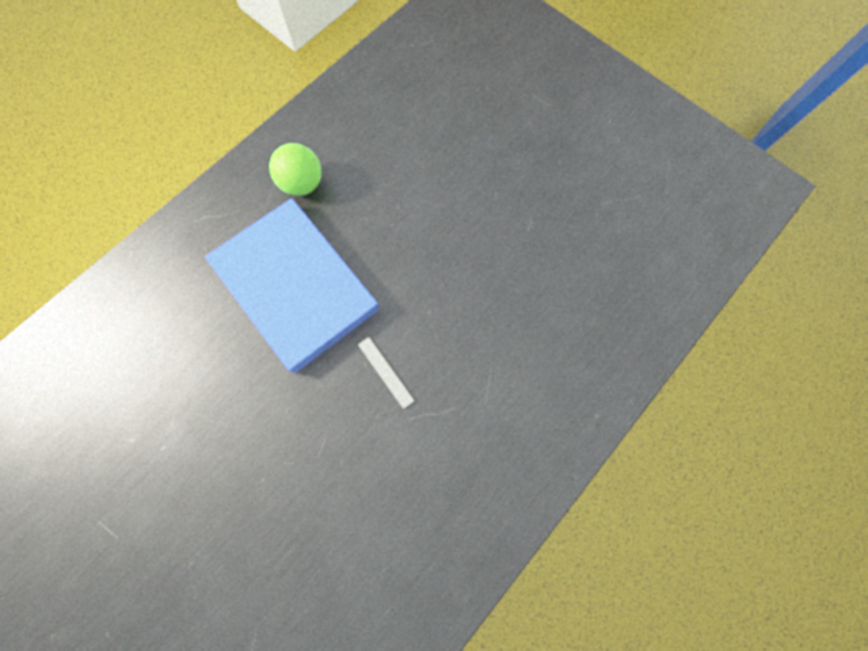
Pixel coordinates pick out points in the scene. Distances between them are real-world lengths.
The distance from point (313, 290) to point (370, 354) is 94 millimeters.
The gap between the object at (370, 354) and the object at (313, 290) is 19 millimeters.
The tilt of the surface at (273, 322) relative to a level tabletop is 0°.
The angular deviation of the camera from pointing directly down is 15°.
